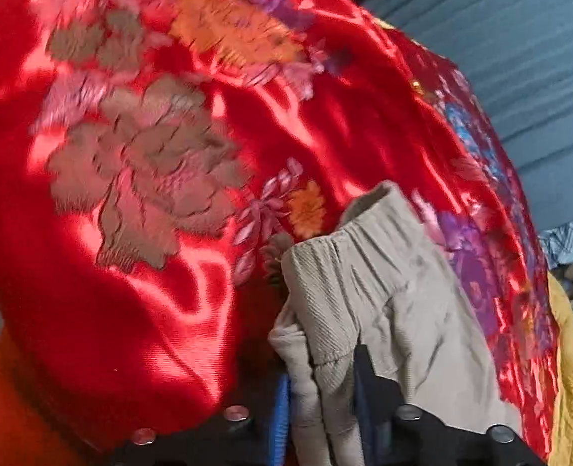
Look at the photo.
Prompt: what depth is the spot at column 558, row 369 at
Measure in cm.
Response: 78.9cm

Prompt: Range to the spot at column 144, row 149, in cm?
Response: 11.4cm

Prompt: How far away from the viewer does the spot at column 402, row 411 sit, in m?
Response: 0.067m

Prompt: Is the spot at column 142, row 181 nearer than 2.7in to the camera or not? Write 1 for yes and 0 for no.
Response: 0

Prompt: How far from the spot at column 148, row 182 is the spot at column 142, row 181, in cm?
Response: 0.2cm

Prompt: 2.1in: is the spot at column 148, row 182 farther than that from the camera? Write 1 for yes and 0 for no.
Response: 1

